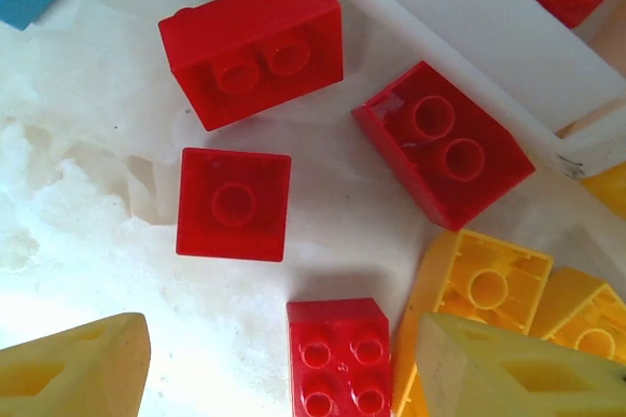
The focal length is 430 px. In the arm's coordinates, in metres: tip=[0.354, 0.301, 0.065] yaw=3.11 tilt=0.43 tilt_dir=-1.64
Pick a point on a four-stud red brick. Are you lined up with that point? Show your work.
Four-stud red brick: at (338, 358)
Where the gripper would land: (280, 270)
Error right in the picture ≈ 0.018 m
Error up in the picture ≈ -0.023 m
Picture right, in the arm's axes = (cos(yaw), sin(yaw)) = (cos(3.11), sin(3.11)) = (-1.000, 0.032)
Picture up, in the arm's axes = (-sin(yaw), cos(yaw)) = (-0.032, -1.000)
Move = error right × picture right + error up × picture up = 0.018 × (-1.000, 0.032) + (-0.023) × (-0.032, -1.000) = (-0.017, 0.024) m
Target = tip + move = (0.354, 0.301) + (-0.017, 0.024) = (0.337, 0.325) m
Length of the move = √((-0.017)² + 0.024²) = 0.029 m
Lined up (within 0.02 m)? 0.029 ≥ 0.02, so no
